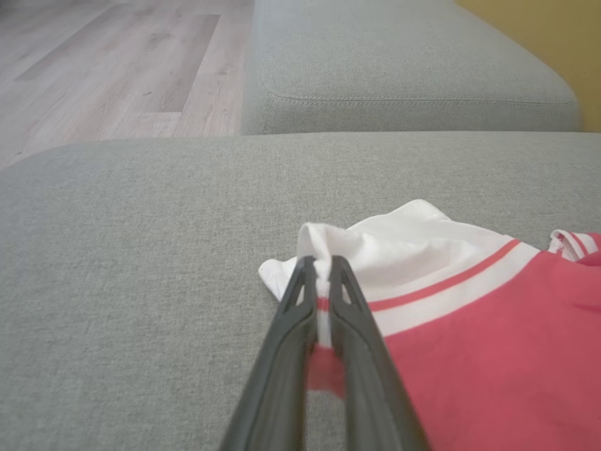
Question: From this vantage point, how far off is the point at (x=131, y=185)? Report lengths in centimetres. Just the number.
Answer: 24.3

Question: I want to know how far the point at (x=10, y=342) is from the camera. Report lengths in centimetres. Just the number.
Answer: 15.6

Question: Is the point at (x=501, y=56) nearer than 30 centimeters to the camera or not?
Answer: No.

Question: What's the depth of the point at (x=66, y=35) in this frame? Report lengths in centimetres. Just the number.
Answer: 162.2

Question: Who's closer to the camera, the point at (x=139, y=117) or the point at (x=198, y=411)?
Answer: point at (x=198, y=411)

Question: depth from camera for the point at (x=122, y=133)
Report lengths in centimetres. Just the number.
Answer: 97.6

